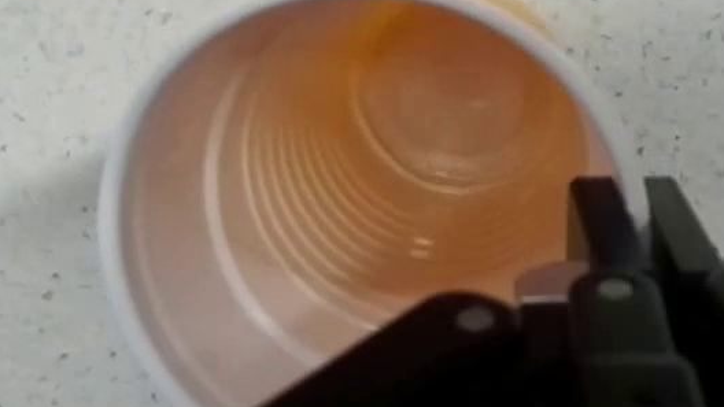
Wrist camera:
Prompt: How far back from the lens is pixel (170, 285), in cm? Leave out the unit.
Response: 19.4

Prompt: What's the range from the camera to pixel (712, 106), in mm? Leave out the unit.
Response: 269

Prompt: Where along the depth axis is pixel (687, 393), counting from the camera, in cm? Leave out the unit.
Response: 9.4

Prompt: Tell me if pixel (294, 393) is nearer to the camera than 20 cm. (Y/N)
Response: Y

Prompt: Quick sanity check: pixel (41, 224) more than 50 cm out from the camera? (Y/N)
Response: N

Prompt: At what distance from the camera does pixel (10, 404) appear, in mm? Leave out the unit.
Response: 332

